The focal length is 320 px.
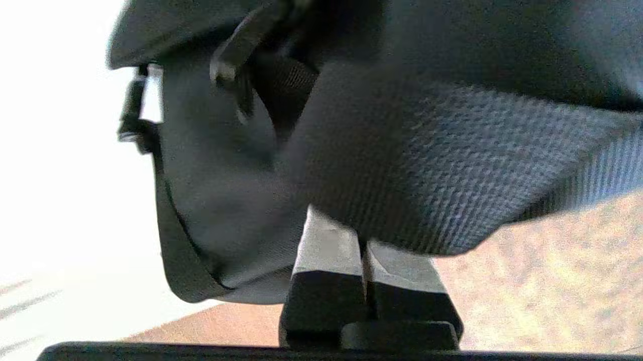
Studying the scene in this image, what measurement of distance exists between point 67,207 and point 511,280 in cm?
49.5

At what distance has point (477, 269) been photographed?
1.201 ft

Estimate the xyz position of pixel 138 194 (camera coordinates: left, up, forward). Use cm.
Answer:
(19.2, -1.4, 33.5)

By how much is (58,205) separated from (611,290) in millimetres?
607

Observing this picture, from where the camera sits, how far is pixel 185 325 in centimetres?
41.4

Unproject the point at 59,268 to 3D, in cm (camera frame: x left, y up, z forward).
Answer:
(29.0, -9.6, 35.1)

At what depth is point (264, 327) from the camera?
15.73 inches

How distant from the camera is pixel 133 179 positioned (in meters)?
0.335

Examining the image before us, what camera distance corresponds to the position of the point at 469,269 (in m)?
0.367

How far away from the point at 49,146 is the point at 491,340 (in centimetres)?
53.1

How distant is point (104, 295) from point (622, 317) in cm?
56.2

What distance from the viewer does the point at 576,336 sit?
1.164 feet

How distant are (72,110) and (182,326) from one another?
285 mm

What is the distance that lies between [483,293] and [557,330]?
0.292ft

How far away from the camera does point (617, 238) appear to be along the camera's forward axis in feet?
1.140

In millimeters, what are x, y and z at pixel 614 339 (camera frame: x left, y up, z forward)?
(-316, -173, 350)

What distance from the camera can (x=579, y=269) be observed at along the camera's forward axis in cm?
35.3

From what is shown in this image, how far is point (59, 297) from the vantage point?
1.162ft
